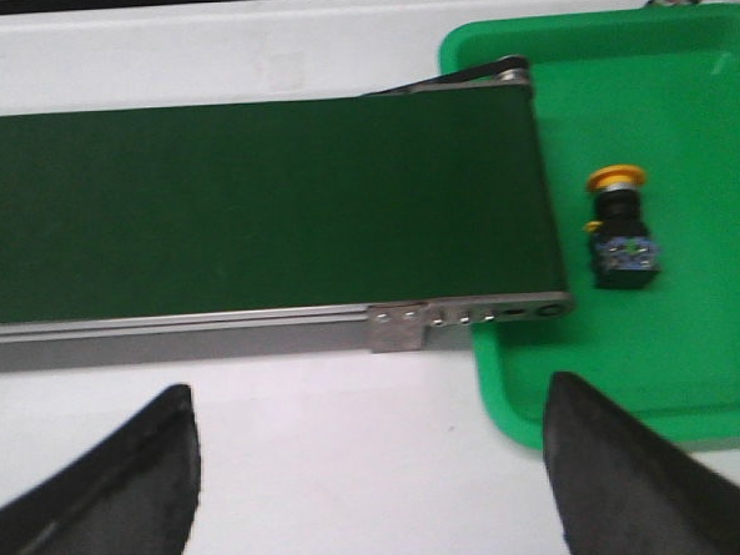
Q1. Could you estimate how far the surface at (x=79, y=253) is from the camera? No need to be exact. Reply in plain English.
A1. The camera sees the surface at (x=79, y=253) at a depth of 353 millimeters.

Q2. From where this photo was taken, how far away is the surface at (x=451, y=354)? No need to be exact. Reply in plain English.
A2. The surface at (x=451, y=354) has a depth from the camera of 392 millimeters.

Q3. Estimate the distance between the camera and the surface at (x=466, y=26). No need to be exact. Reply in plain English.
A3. The camera sees the surface at (x=466, y=26) at a depth of 480 millimeters.

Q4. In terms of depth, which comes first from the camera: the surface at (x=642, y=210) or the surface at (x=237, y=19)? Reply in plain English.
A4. Of the surface at (x=642, y=210) and the surface at (x=237, y=19), the one in front from the camera's view is the surface at (x=642, y=210).

